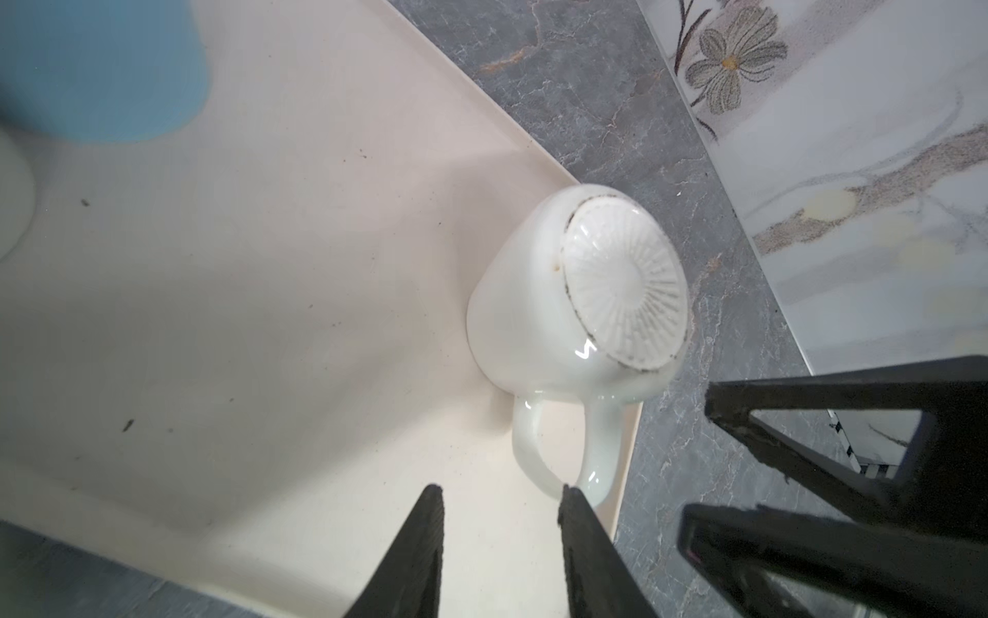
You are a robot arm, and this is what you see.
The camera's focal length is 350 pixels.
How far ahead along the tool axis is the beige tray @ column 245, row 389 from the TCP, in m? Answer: 0.05
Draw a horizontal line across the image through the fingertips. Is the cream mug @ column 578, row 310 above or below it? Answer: above
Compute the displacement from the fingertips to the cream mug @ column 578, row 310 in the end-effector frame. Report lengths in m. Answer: right by 0.03, up by 0.03 and forward by 0.04
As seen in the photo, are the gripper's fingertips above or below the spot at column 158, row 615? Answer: above
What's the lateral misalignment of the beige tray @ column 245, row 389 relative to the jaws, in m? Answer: left by 0.11
